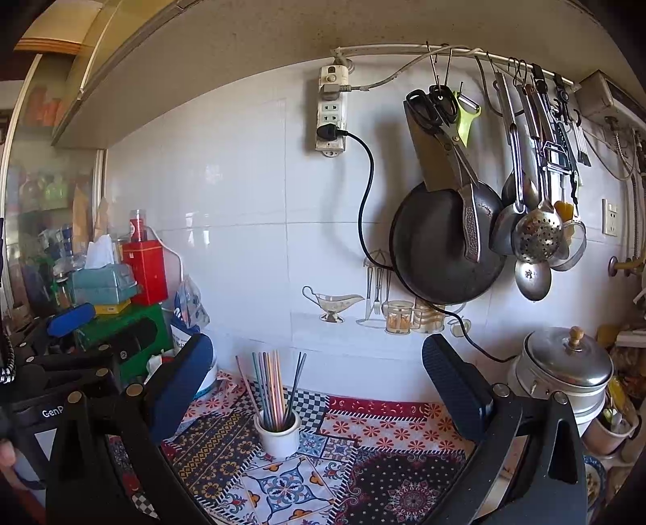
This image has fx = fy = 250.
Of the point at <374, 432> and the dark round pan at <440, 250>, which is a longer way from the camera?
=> The point at <374, 432>
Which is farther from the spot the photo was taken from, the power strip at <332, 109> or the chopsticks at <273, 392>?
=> The chopsticks
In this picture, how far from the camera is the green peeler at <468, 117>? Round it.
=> 0.31 meters
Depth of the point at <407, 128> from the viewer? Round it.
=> 0.41 meters
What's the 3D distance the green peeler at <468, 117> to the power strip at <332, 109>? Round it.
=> 0.26 meters
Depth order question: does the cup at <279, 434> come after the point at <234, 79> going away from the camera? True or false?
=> False
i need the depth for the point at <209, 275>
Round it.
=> 0.62 meters
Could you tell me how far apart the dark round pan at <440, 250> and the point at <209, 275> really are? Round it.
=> 0.55 meters
